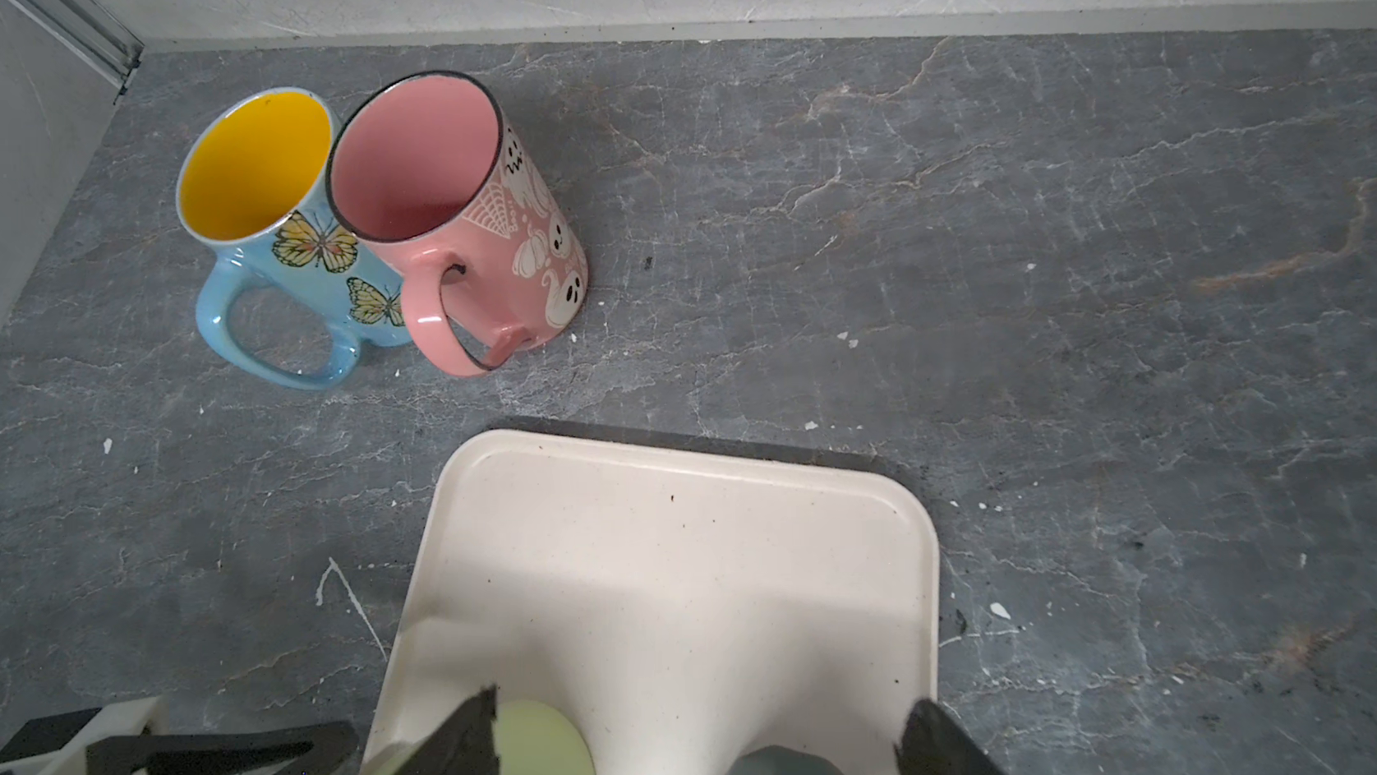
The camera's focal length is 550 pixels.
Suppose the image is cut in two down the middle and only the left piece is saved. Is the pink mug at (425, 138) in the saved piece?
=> yes
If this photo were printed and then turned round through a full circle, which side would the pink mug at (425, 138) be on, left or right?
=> left
